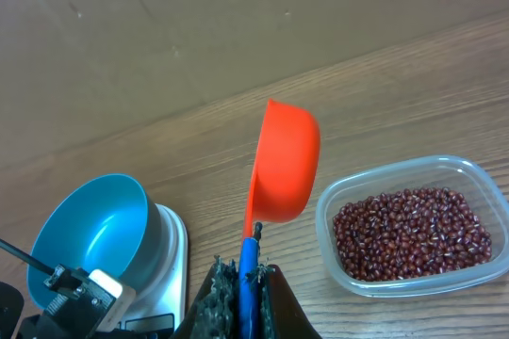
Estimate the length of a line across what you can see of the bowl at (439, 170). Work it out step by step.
Physical span ≈ 12.2 cm
Opposite edges: (403, 161), (433, 293)
Span in the image = √((433 − 403)² + (293 − 161)²) = 135 px
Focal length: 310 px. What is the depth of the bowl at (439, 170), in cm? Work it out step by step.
Depth = focal length × physical span / span in the image = 310 × 12.2 / 135 = 28.0 cm
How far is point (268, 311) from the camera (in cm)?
6.5
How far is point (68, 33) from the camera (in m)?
0.47
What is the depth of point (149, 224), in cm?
34.0
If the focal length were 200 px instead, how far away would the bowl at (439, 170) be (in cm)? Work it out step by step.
Depth = focal length × physical span / span in the image = 200 × 12.2 / 135 = 18.1 cm
